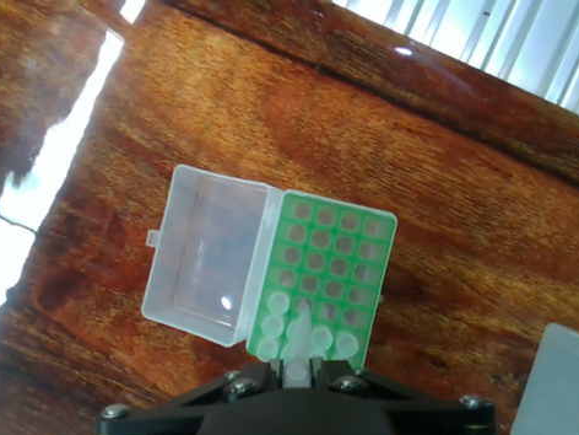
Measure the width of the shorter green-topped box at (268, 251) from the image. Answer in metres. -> 0.114
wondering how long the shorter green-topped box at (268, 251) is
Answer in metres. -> 0.191
